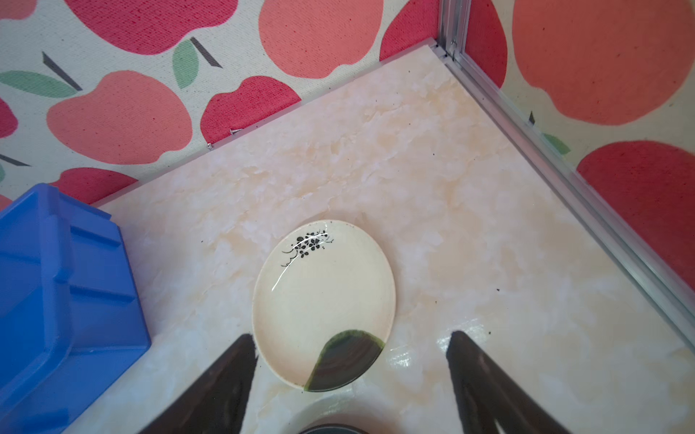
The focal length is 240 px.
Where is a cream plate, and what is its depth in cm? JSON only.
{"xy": [324, 293], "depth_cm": 26.2}
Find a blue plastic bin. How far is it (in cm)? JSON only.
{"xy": [73, 329], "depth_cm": 22.2}
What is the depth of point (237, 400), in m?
0.08
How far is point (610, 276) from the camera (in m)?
0.21
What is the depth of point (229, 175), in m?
0.37
